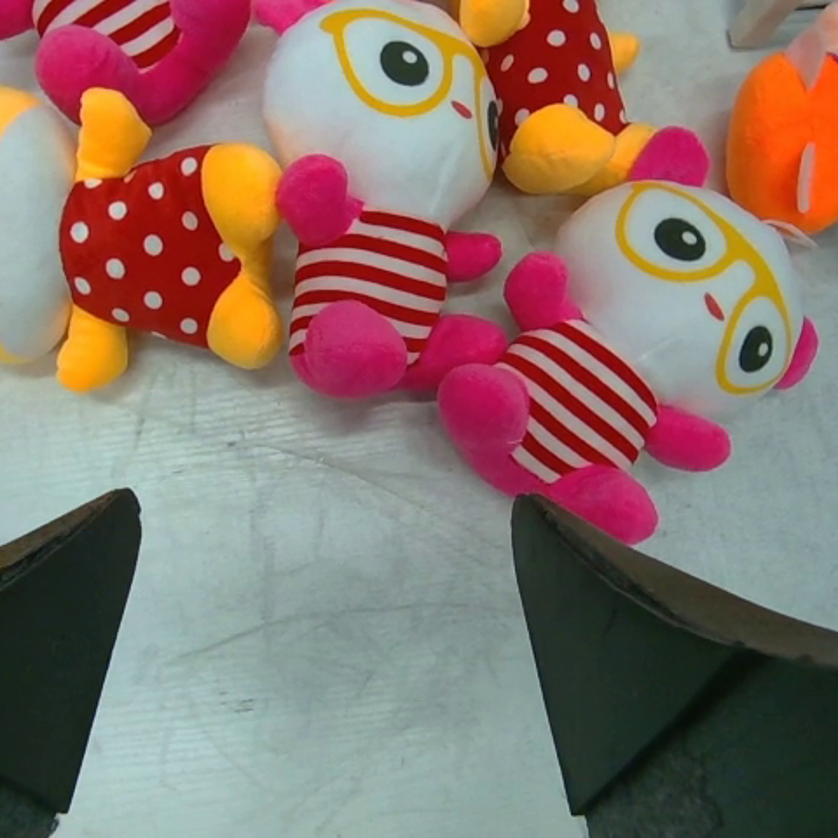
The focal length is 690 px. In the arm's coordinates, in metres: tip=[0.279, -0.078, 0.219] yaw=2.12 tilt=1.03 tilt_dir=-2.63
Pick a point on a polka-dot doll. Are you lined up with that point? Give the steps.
Polka-dot doll: pixel (554, 60)
Going straight down, the gripper lands at: (317, 516)
Error right in the picture ≈ 0.102 m
Error up in the picture ≈ 0.205 m
Picture right, in the arm's axes = (cos(yaw), sin(yaw)) = (cos(2.12), sin(2.12)) = (-0.522, 0.853)
Picture up, in the arm's axes = (-sin(yaw), cos(yaw)) = (-0.853, -0.522)
Move = error right × picture right + error up × picture up = 0.102 × (-0.522, 0.853) + 0.205 × (-0.853, -0.522) = (-0.228, -0.020) m
Goal = tip + move = (0.279, -0.078) + (-0.228, -0.020) = (0.051, -0.098) m
Distance to move = √((-0.228)² + (-0.020)²) = 0.229 m
Lined up (within 0.02 m)? 0.229 ≥ 0.02, so no
